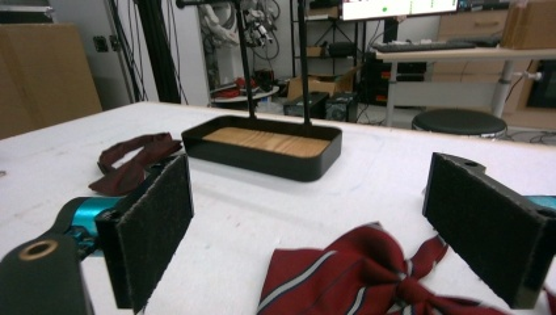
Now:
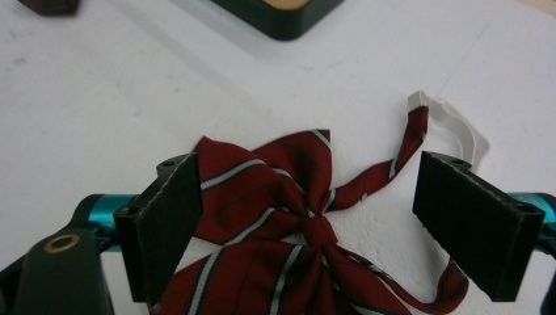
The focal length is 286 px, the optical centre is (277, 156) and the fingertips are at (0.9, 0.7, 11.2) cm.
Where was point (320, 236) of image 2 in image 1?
[420, 292]
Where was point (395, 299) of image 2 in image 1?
out of view
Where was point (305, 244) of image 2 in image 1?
[411, 305]
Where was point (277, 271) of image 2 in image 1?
out of view
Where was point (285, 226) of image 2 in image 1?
[384, 296]
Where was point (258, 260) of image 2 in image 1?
out of view
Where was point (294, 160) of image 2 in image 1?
[363, 246]
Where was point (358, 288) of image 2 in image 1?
out of view
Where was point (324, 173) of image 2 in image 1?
[395, 245]
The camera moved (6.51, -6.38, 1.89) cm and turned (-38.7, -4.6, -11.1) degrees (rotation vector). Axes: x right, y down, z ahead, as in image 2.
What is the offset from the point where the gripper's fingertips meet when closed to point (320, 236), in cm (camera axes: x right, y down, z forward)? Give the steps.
Same point in image 1: (420, 292)
Lens distortion: small
With the camera's turn undone = (420, 292) rotated by (38.7, 4.6, 11.1) degrees = (425, 116)
Parallax in y = 116 - 236 = -120 px
Pixels from centre = 116 - 156 = -40 px
Depth = (focal length * move down - pixels from centre * move ahead) / parallax = (286 * (-6.38) - (-40) * 1.89) / (-120) = (-1824.68 - (-75.6)) / (-120) = -1749.08 / (-120) = 14.6 cm
Right of the camera = (x - centre x) * depth / focal length = (320 - 277) * 14.6 / 286 = 2.2 cm
Down from the camera = (y - centre y) * depth / focal length = (236 - 156) * 14.6 / 286 = 4.1 cm
From the fingertips = (right, down, depth) - fingertips = (2.2, 4.1, 14.6) - (0.9, 0.7, 11.2) = (1.3, 3.4, 3.4) cm
If I closed now, would that point be between the fingertips? no
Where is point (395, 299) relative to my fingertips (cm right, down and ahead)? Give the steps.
Same point in image 1: out of view, so can't triangulate
Depth by eye ≈ 13.3 cm
Right of the camera = (x - centre x) * depth / focal length = (395 - 277) * 13.3 / 286 = 5.5 cm
Down from the camera = (y - centre y) * depth / focal length = (299 - 156) * 13.3 / 286 = 6.7 cm
From the fingertips = (right, down, depth) - fingertips = (5.5, 6.7, 13.3) - (0.9, 0.7, 11.2) = (4.6, 6.0, 2.1) cm
If I closed now, would that point be between the fingertips? no
